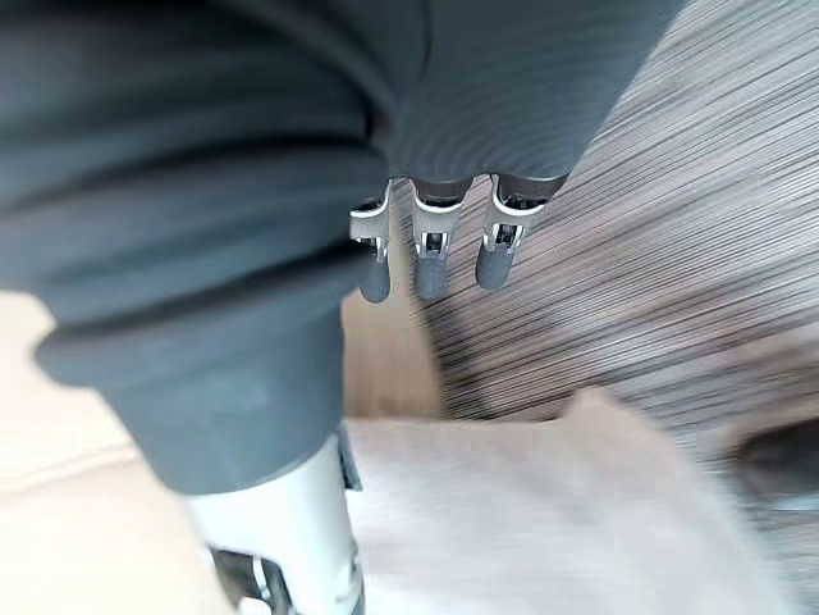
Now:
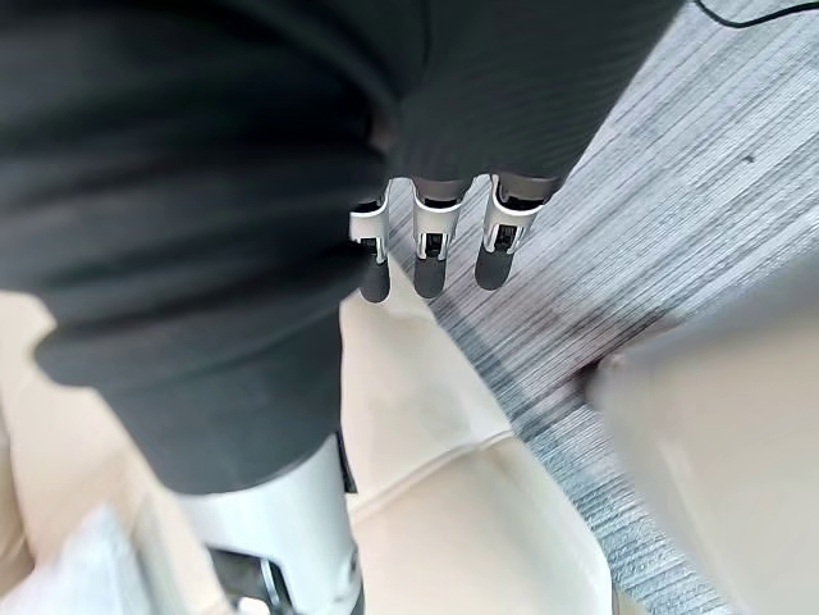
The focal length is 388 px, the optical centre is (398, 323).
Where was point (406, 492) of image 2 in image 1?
hidden
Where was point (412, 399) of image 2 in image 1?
hidden
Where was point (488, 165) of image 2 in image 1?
on the gripper
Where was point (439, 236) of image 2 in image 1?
on the gripper
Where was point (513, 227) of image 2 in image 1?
on the gripper
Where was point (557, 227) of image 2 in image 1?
[608, 215]
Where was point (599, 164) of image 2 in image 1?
[693, 143]
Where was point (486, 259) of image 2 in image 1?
on the gripper
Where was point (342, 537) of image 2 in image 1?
on the gripper
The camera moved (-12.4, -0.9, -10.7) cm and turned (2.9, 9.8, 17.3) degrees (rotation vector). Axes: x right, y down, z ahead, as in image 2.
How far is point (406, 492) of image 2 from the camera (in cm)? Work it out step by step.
In image 1: hidden, so can't triangulate
Depth by eye ≈ 29.7 cm
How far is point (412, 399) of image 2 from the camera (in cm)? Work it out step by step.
In image 1: hidden, so can't triangulate
Depth by eye ≈ 35.6 cm
